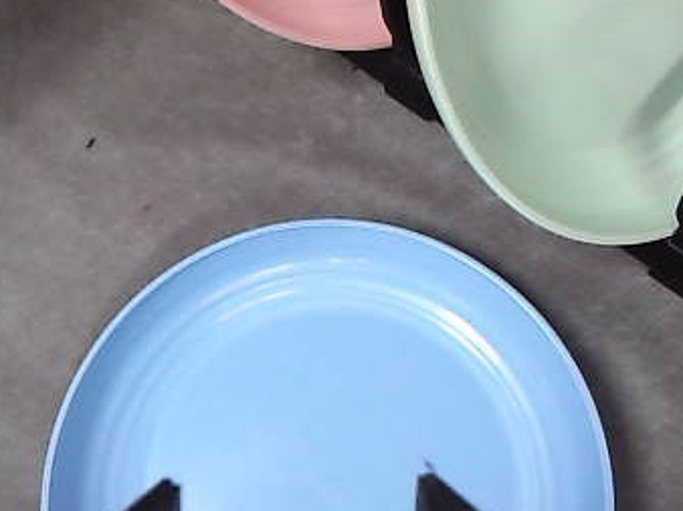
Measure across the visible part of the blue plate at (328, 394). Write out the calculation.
True span ≈ 20.2 cm
Edges: (41, 497), (613, 497)
Span in the image = 613 − 41 = 572 px
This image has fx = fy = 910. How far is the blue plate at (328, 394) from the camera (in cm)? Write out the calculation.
Depth = focal length × true span / span in the image = 910 × 20.2 / 572 = 32.1 cm
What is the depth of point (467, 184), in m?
0.373
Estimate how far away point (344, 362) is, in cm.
35.1
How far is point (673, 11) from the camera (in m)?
0.337
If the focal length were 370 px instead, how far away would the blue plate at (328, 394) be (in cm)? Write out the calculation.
Depth = focal length × true span / span in the image = 370 × 20.2 / 572 = 13.1 cm
